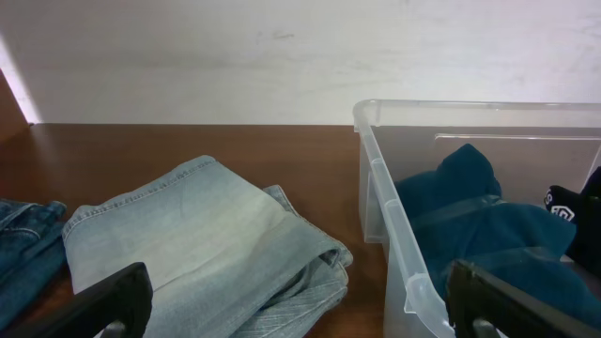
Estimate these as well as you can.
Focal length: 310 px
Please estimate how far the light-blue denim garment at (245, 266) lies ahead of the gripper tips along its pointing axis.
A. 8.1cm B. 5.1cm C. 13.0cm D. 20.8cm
C
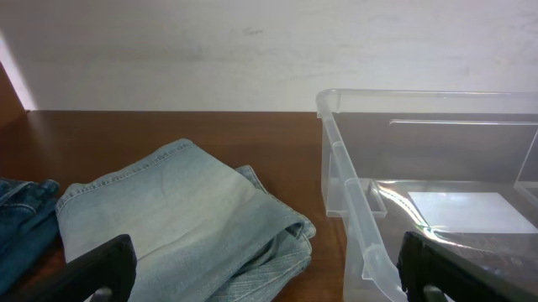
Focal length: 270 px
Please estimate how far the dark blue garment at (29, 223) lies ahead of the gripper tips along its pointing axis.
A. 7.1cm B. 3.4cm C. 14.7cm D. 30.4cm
C
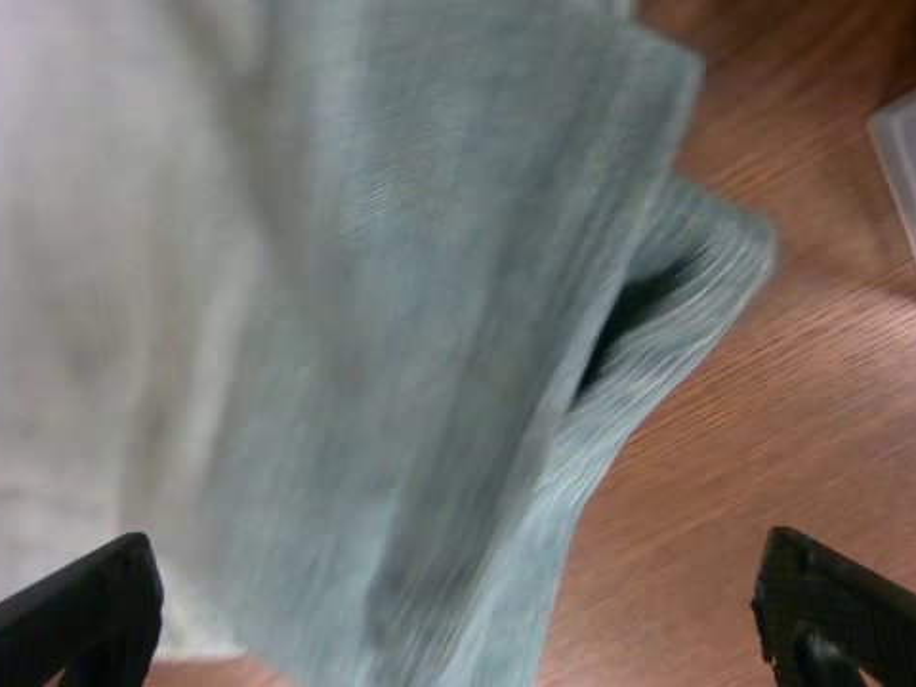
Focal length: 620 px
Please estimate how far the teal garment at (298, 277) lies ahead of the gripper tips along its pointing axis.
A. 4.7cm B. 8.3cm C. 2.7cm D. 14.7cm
A
